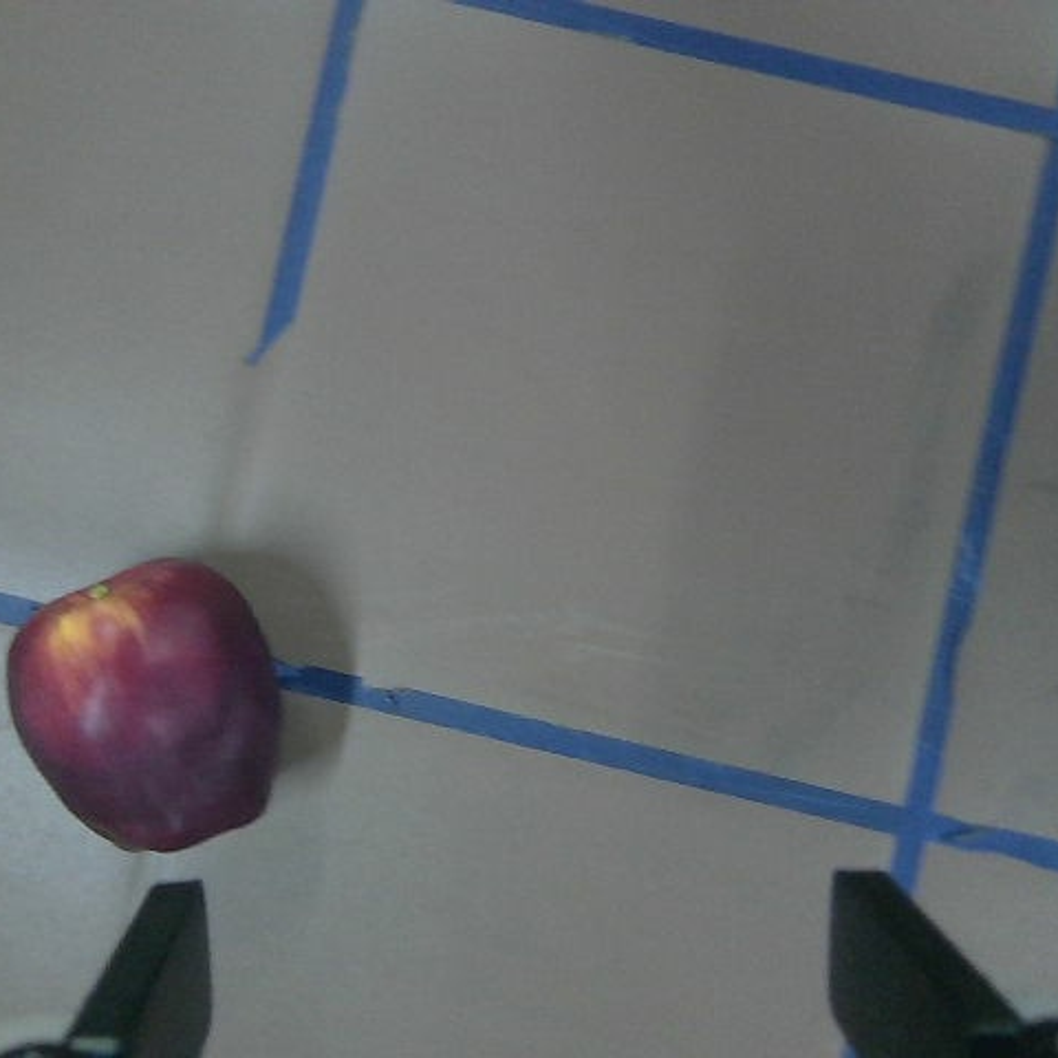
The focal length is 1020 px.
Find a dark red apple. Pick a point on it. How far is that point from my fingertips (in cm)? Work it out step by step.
Where the fingertips would meet: at (512, 900), depth ≈ 16.0 cm
Dark red apple: at (139, 677), depth ≈ 28.4 cm
Ahead = object depth - fingertip depth = 28.4 - 16.0 = 12.4 cm
Right of the fingertips ≈ -9.4 cm
Down from the fingertips ≈ -1.7 cm
Total distance = √(ahead² + right² + down²) = √(12.4² + (-9.4)² + (-1.7)²) = 15.7 cm
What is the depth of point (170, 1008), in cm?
12.6
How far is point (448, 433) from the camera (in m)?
0.340
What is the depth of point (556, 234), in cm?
33.8
